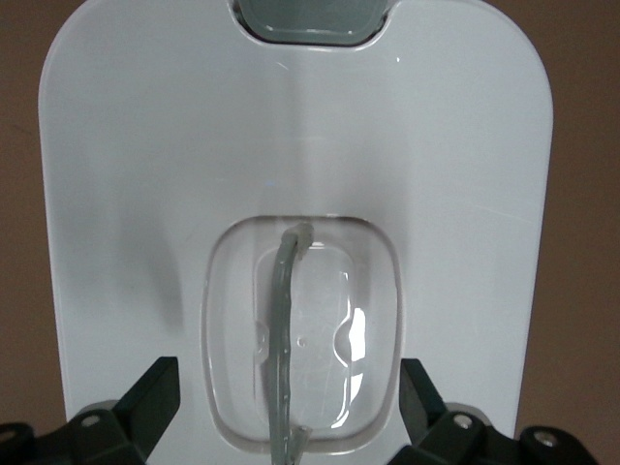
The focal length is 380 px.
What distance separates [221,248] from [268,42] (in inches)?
3.69

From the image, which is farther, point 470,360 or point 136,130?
point 470,360

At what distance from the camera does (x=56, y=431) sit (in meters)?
0.106

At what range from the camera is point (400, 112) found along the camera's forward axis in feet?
0.552

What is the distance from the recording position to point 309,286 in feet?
0.602

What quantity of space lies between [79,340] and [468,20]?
0.755 ft

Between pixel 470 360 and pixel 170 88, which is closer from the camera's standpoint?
pixel 170 88

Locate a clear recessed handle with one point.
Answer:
(286, 339)

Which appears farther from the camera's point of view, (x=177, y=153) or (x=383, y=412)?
(x=383, y=412)

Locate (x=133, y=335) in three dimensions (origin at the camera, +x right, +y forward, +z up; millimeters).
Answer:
(-87, 181, -48)

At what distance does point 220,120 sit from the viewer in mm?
164

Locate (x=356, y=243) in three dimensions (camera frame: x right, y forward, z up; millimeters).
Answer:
(21, 181, -3)

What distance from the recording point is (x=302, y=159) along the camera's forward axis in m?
0.170

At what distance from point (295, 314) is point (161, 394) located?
0.235ft

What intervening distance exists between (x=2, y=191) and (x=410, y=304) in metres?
0.331

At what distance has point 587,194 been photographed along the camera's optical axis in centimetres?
33.9

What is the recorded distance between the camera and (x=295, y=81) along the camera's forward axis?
163mm

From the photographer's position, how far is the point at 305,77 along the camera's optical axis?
0.533ft
